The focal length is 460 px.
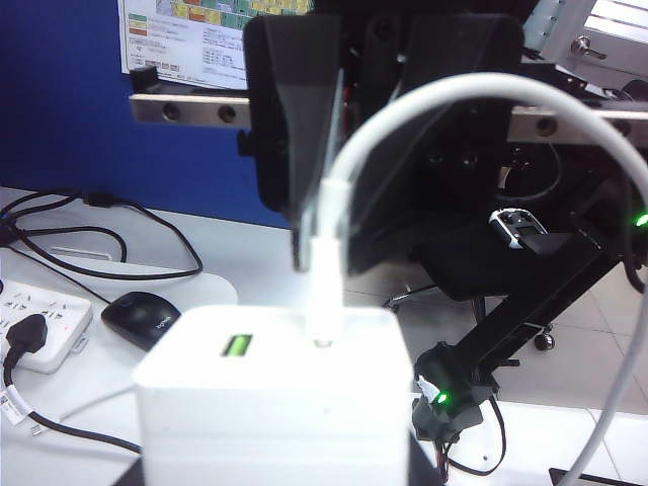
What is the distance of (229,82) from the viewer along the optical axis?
65.3 cm

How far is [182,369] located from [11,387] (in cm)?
48.7

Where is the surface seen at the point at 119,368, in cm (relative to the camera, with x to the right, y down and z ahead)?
(-24.1, 14.1, 52.5)

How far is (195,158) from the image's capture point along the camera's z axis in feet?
2.416

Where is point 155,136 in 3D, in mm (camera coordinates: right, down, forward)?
(-272, -167, 709)

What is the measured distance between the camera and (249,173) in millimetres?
757

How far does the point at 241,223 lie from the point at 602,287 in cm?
192.2

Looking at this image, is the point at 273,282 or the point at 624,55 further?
the point at 624,55

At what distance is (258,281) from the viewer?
0.725 metres

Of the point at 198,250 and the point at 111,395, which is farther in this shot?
the point at 198,250

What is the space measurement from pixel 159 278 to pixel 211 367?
0.550 meters

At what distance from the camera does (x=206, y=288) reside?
63.2cm

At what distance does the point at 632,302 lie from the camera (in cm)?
207.9

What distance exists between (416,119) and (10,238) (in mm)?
704

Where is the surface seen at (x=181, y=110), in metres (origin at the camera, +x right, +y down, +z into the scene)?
(-0.054, -0.048, 0.166)

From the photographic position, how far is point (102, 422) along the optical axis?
1.569 ft

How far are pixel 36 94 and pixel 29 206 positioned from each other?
17.9cm

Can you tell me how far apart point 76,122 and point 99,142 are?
0.041 m

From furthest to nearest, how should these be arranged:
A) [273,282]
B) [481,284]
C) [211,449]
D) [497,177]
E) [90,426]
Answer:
[481,284] → [273,282] → [90,426] → [497,177] → [211,449]

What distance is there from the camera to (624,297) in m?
2.091

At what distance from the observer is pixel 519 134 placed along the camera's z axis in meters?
0.146

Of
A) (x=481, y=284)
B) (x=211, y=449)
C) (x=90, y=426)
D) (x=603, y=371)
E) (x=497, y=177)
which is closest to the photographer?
(x=211, y=449)
